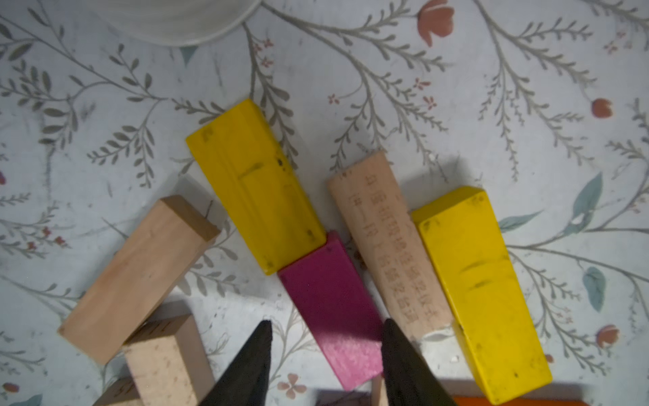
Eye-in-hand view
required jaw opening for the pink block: 3 centimeters
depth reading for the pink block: 9 centimeters
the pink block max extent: 6 centimeters
